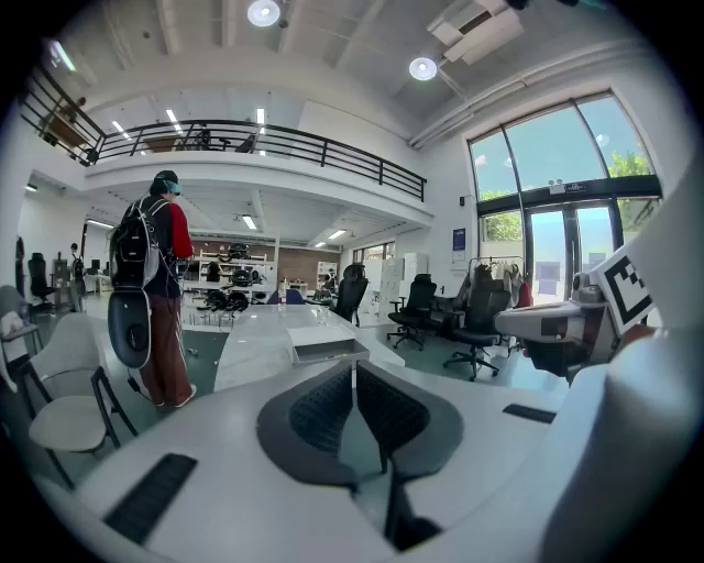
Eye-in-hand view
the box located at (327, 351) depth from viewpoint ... 61 centimeters.
